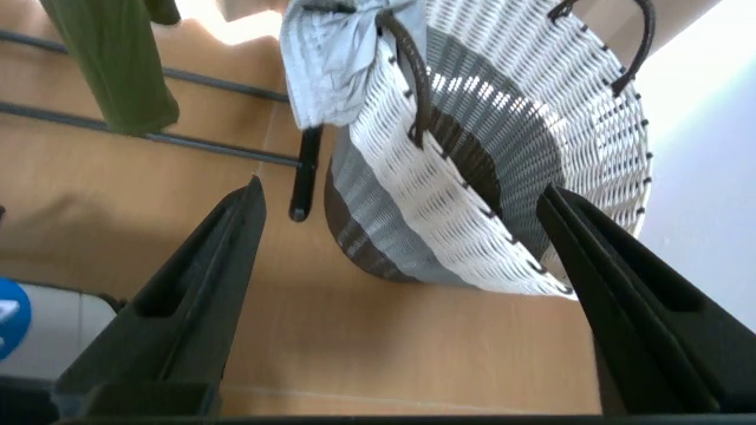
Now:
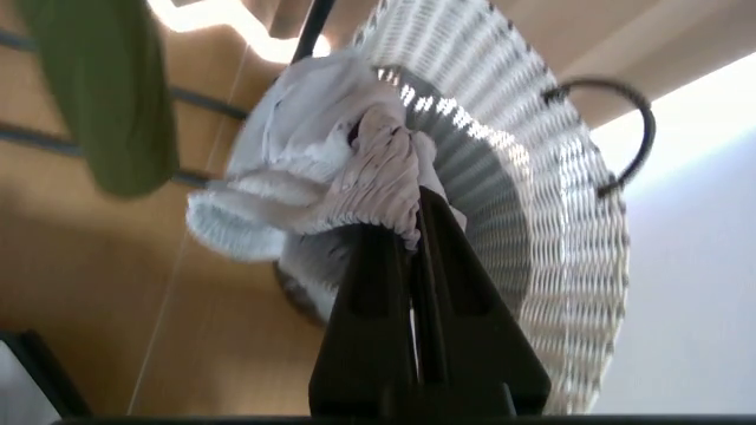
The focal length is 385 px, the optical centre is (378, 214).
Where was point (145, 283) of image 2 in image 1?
hidden
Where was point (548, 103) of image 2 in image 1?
[555, 21]
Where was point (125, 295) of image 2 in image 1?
hidden
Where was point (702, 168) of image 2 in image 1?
[736, 87]
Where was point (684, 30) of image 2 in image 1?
out of view
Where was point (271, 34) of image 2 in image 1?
hidden
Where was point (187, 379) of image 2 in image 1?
[262, 326]
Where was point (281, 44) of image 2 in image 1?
hidden
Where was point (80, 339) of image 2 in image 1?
hidden
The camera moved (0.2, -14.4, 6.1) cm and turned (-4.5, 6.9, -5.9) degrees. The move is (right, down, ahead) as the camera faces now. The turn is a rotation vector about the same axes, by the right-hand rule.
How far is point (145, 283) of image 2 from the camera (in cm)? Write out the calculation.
Match in image 1: hidden, so can't triangulate
Estimated depth: about 62.2 cm
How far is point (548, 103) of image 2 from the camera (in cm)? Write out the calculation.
Match in image 1: (555, 21)
Lens distortion: small
With the camera's turn undone = (555, 21) rotated by (4.5, -6.9, 5.9) degrees = (527, 10)
Disparity in y = 10 - 103 = -93 px
Pixels from centre = 10 - 214 = -204 px
Depth = (focal length * move down - pixels from centre * move ahead) / disparity = (385 * (-14.4) - (-204) * 6.1) / (-93) = (-5544 - (-1244.4)) / (-93) = -4299.6 / (-93) = 46.2 cm
